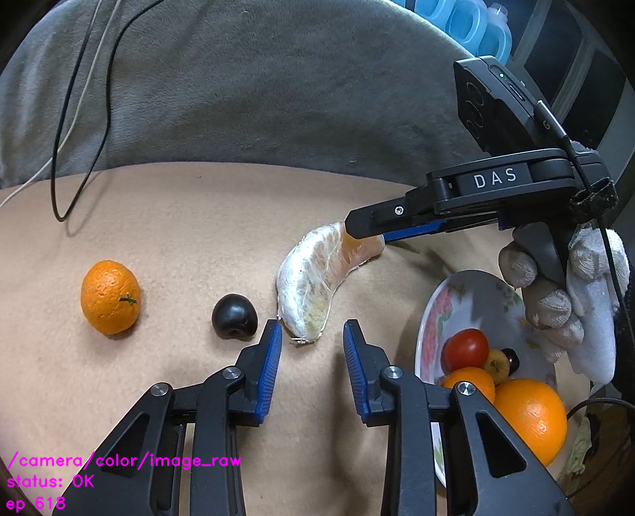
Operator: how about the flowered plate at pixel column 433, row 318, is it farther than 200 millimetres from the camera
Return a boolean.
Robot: False
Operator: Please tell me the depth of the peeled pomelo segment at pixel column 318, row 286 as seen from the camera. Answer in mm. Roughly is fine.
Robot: 135
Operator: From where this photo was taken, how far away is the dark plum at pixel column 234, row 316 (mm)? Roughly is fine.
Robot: 110
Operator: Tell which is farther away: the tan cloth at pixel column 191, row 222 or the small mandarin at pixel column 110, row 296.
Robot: tan cloth
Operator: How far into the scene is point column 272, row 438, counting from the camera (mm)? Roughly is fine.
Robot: 94
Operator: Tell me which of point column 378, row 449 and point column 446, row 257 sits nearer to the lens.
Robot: point column 378, row 449
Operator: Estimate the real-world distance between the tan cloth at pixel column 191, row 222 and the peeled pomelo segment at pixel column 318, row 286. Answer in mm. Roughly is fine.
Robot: 96
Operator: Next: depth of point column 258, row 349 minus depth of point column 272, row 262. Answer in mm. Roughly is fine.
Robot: -61
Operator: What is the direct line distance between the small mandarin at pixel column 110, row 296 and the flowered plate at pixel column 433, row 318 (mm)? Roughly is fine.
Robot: 172
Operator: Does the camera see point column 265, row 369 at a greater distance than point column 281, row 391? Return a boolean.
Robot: False
